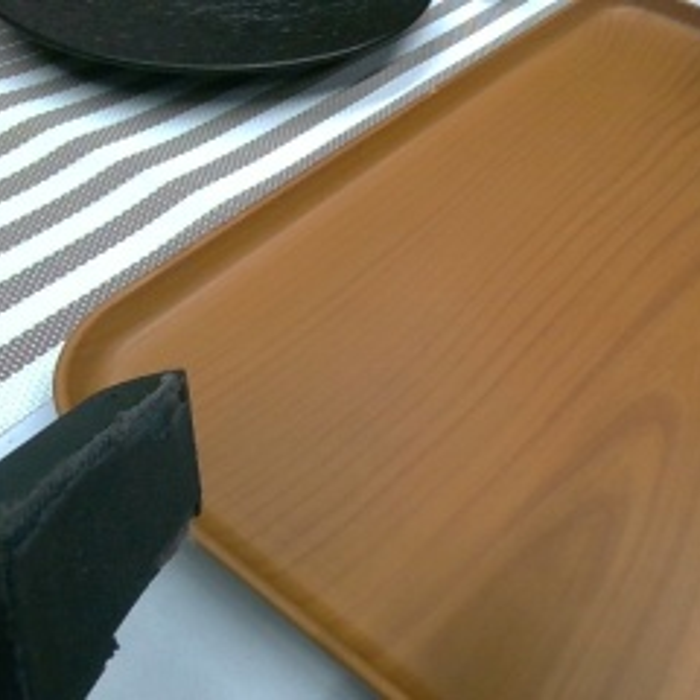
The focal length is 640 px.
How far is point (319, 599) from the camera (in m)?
0.144
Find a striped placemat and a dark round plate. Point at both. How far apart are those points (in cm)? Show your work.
Striped placemat: pixel (33, 167), depth ≈ 23.0 cm
Dark round plate: pixel (156, 36), depth ≈ 27.6 cm
Offset across the image ≈ 7.5 cm
Depth offset = 27.6 − 23.0 = 4.6 cm
Distance = √(offset across the image² + depth offset²) = √(7.5² + 4.6²) = 8.8 cm
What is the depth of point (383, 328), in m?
0.197
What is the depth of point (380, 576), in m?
0.149
